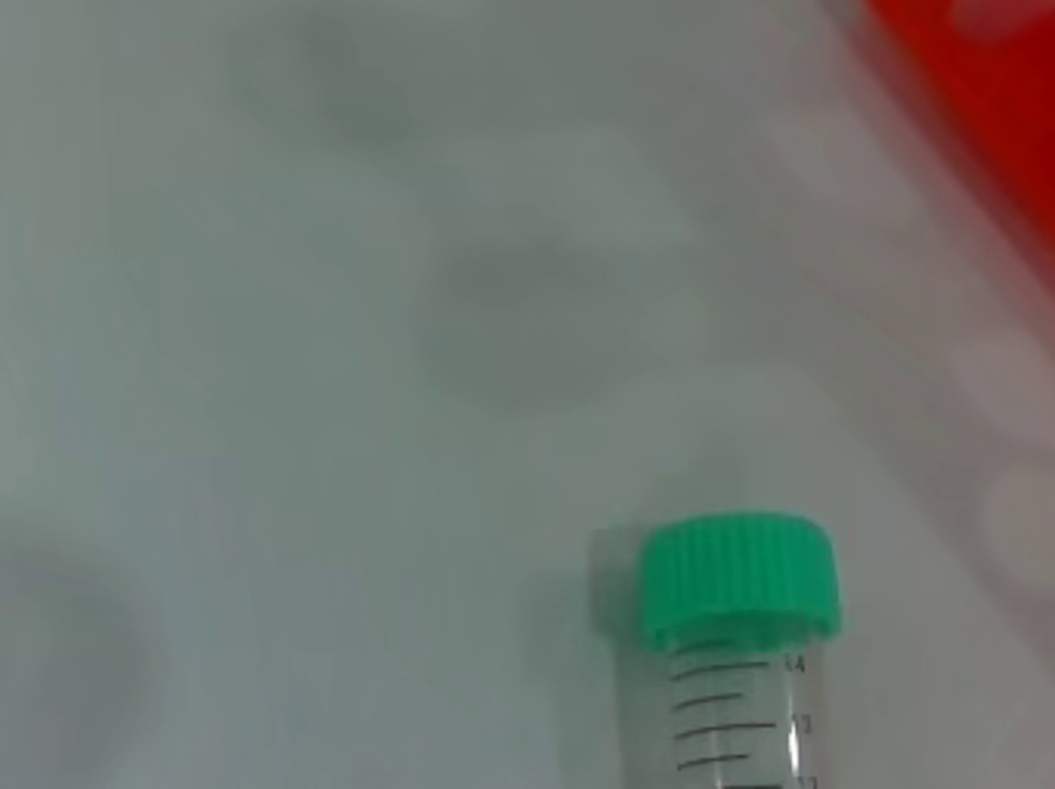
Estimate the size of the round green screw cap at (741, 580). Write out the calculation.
Physical size ≈ 1.9 cm
Edges: (641, 580), (836, 580)
Size in pixels = 836 - 641 = 195 px
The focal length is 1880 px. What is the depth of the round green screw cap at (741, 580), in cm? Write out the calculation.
Distance from the camera = focal length * physical size / size in pixels = 1880 * 1.9 / 195 = 18.3 cm
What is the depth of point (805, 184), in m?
0.221
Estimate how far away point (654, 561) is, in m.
0.187
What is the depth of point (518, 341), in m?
0.202
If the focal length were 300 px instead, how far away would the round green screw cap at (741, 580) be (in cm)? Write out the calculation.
Distance from the camera = focal length * physical size / size in pixels = 300 * 1.9 / 195 = 2.9 cm
